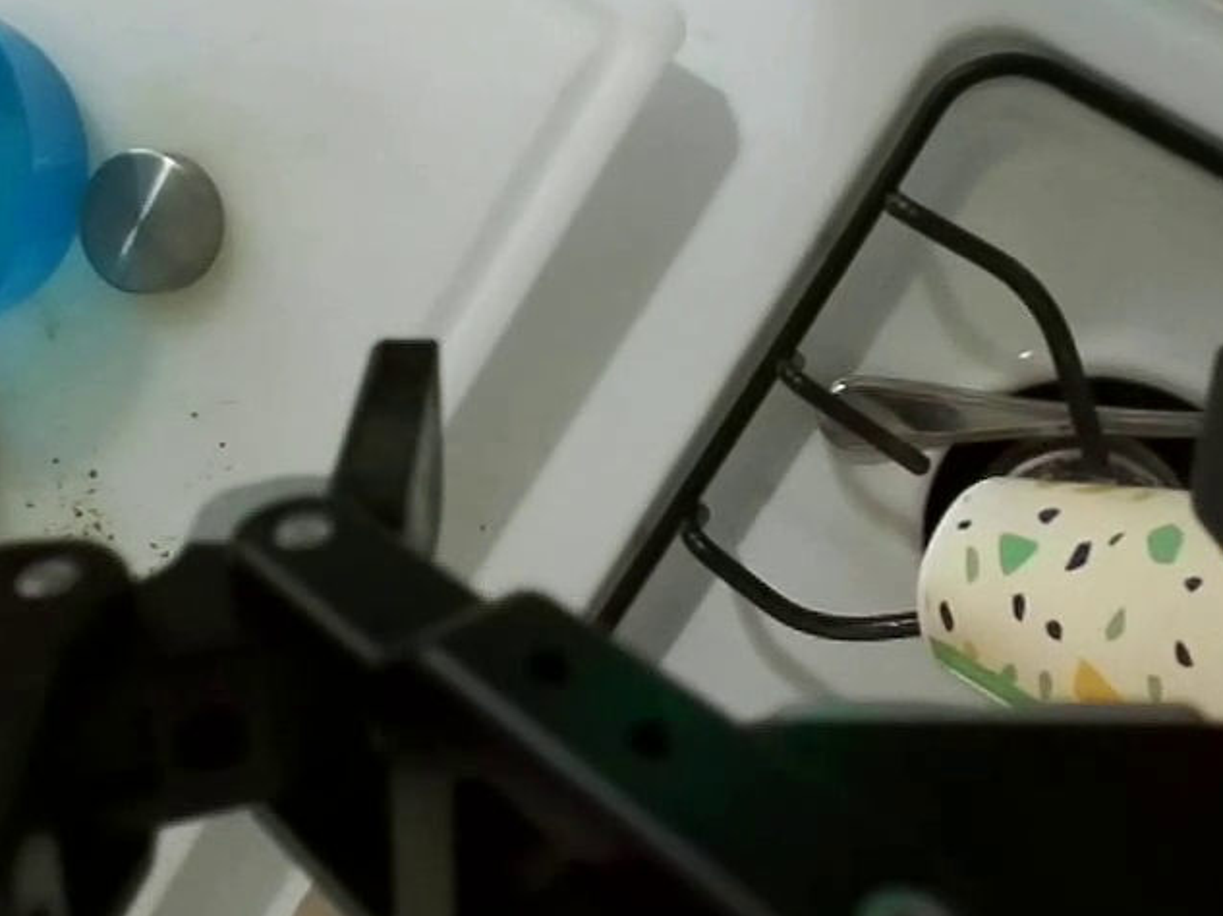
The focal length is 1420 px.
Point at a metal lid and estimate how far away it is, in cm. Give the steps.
Pixel: (153, 221)
Edge pixels: (82, 222), (225, 222)
Apparent span = 225 − 82 = 143 px
Physical span ≈ 4.5 cm
Depth = focal length × physical span / apparent span = 1420 × 4.5 / 143 = 44.7 cm
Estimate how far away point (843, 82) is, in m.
0.427
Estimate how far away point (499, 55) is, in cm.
41.8
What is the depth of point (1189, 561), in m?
0.323
